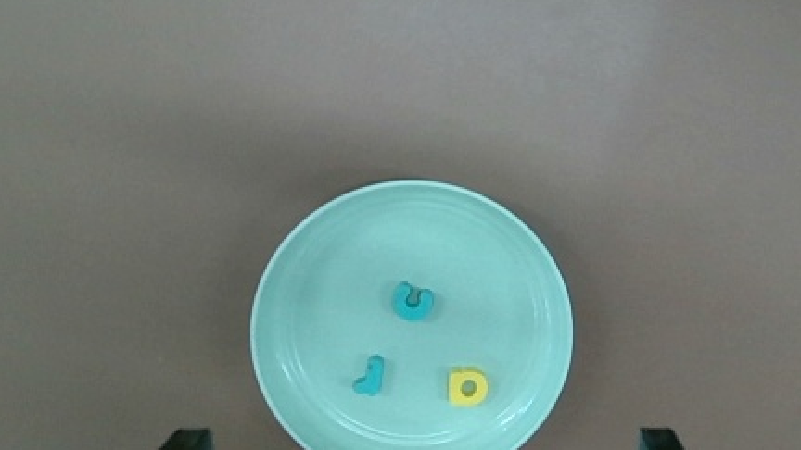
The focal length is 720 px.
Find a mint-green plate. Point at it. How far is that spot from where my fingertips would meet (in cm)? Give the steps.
Where the fingertips would meet: at (428, 444), depth ~ 16.4 cm
Mint-green plate: at (436, 237), depth ~ 45.5 cm
Ahead = object depth - fingertip depth = 45.5 - 16.4 = 29.1 cm
Right of the fingertips ~ -1.3 cm
Down from the fingertips ~ -2.1 cm
Total distance = sqrt(ahead**2 + right**2 + down**2) = sqrt(29.1**2 + (-1.3)**2 + (-2.1)**2) = 29.2 cm
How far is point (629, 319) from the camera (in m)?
0.473
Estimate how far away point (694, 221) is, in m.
0.466
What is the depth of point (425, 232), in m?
0.454
